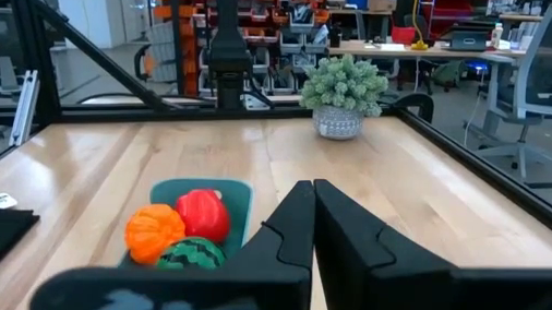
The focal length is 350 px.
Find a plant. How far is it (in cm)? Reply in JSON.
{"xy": [344, 84], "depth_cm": 57.7}
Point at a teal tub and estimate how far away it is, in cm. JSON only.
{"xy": [171, 188], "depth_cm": 36.4}
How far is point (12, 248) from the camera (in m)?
0.35
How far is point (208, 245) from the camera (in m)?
0.28
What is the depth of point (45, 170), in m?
0.51
